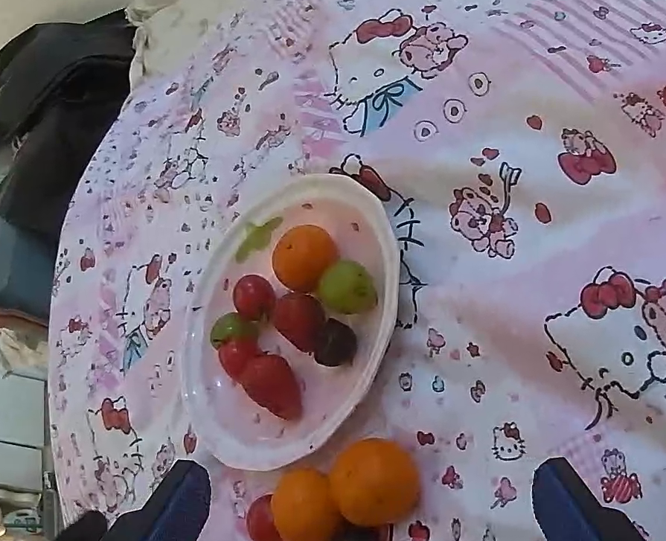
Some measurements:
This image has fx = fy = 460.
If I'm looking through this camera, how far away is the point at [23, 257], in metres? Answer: 0.598 metres
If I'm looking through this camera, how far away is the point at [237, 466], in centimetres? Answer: 25.4 centimetres
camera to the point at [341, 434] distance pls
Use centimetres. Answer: 23.6 centimetres
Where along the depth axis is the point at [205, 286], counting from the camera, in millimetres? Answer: 357 millimetres
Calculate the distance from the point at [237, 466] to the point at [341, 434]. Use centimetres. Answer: 7.1 centimetres
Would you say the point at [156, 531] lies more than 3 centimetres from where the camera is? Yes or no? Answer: yes
